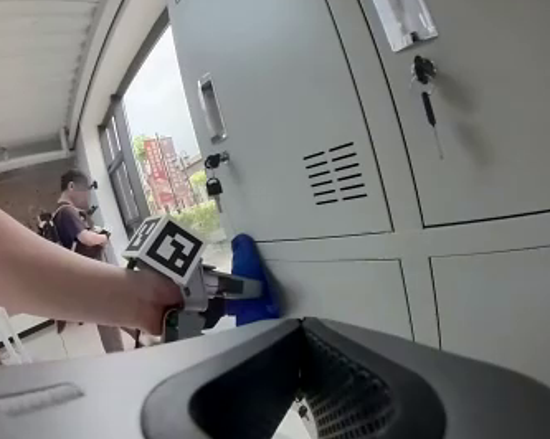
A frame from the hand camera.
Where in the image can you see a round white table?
I can't answer that: there isn't a round white table in the photo.
Looking at this photo, what's the depth of the spot at pixel (x=488, y=200)?
16.6 cm
